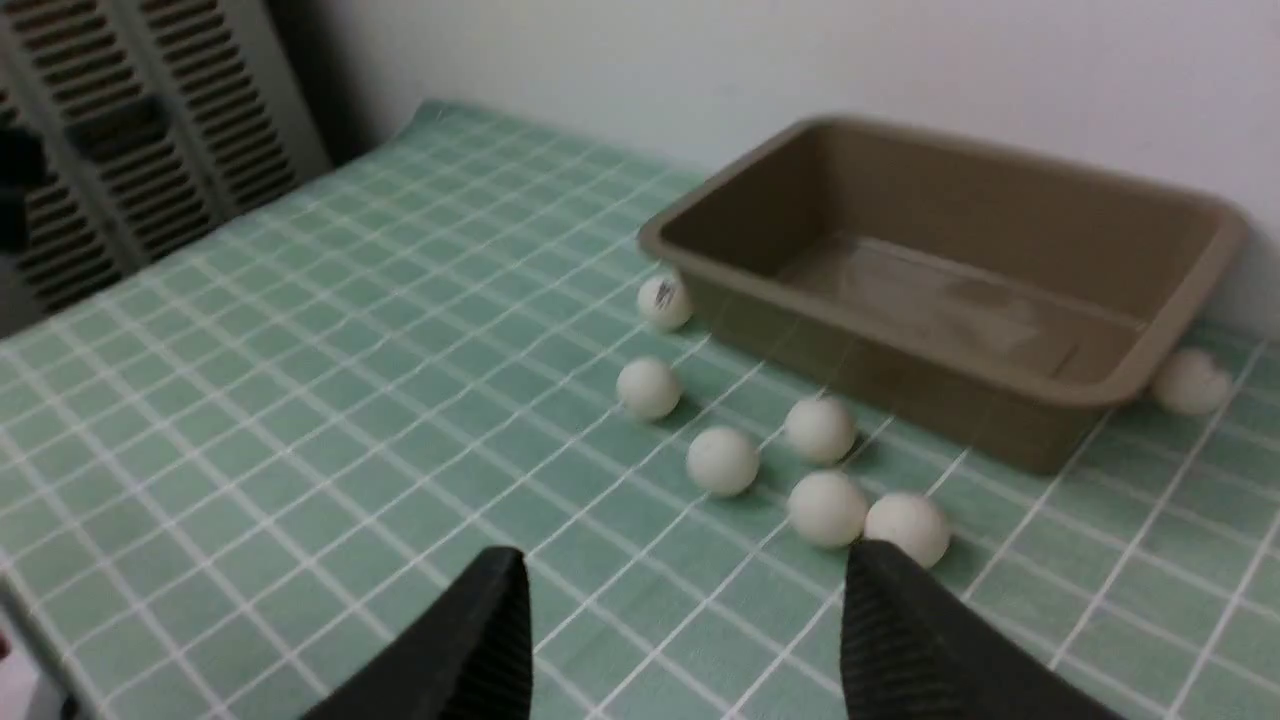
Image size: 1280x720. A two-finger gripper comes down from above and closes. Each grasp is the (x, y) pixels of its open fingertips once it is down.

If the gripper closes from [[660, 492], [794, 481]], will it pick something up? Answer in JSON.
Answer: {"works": true}

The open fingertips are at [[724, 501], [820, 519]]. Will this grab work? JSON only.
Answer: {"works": false, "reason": "finger_hits_object"}

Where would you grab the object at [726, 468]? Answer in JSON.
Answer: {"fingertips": [[680, 473], [772, 488]]}

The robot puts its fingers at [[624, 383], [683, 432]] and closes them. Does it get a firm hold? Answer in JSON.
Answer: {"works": true}

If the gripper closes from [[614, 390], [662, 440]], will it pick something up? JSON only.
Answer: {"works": true}

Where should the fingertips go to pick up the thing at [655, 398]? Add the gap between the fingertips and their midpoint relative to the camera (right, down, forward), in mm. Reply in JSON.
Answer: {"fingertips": [[609, 384], [671, 446]], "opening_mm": 75, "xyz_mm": [-12, 24, 564]}

